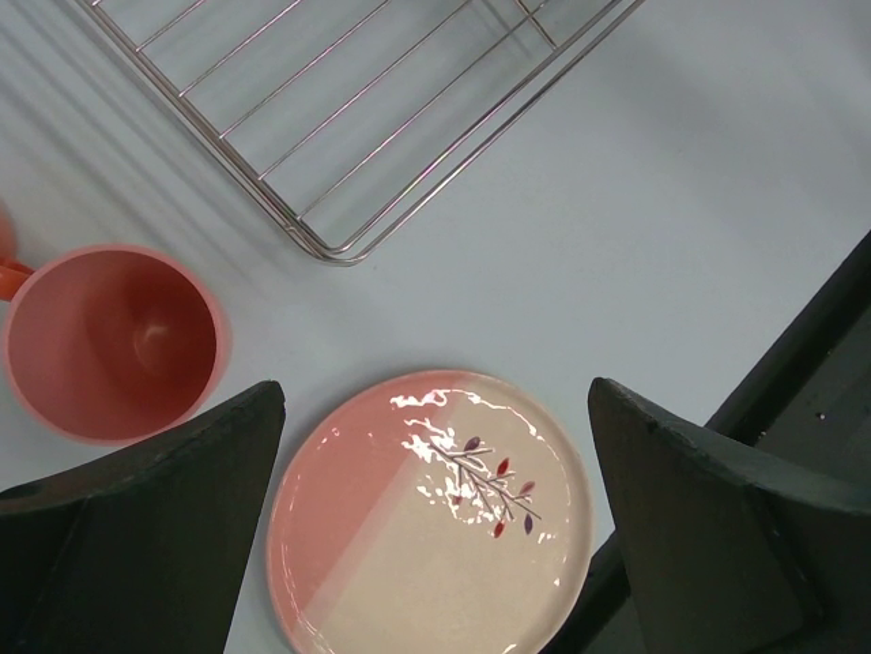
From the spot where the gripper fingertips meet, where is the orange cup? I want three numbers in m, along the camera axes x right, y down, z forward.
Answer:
[-0.168, -0.015, 0.127]
